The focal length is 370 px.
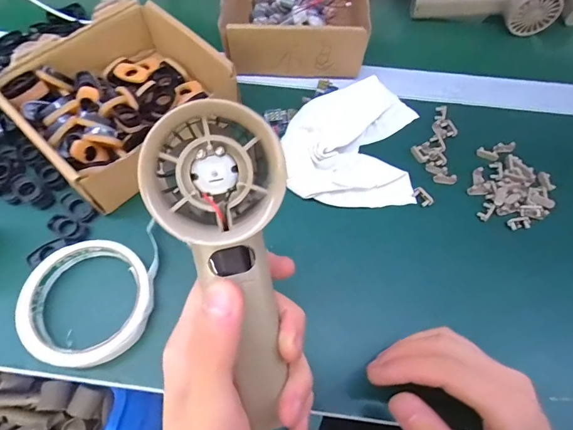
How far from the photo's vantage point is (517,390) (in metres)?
0.207

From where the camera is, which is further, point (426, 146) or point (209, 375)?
point (426, 146)

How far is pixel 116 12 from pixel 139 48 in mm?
45

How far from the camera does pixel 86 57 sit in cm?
36.1

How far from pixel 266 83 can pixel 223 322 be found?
0.999ft

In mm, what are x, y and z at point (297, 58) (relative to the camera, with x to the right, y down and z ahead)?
(11, -159, 379)

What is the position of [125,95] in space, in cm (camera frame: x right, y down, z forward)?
(-15.1, -11.2, 35.0)

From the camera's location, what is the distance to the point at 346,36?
355 mm

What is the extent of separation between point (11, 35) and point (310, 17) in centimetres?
33.1

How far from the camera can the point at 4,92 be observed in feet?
1.056

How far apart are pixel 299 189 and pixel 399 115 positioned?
13.2cm

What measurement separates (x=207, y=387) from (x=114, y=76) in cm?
33.7

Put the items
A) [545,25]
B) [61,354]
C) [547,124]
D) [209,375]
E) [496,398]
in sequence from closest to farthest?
[209,375] < [496,398] < [61,354] < [547,124] < [545,25]

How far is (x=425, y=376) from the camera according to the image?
0.693 ft

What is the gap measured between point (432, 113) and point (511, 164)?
0.088 meters

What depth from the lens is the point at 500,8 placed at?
0.426 m

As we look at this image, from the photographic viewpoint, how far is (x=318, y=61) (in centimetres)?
37.8

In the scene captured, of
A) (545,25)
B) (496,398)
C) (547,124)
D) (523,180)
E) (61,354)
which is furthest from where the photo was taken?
(545,25)

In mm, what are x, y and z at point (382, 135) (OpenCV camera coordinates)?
(93, -77, 361)

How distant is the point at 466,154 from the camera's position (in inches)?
13.99

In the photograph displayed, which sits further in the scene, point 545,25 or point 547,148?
point 545,25

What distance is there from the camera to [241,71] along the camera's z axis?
15.43 inches

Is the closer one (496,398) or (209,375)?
(209,375)
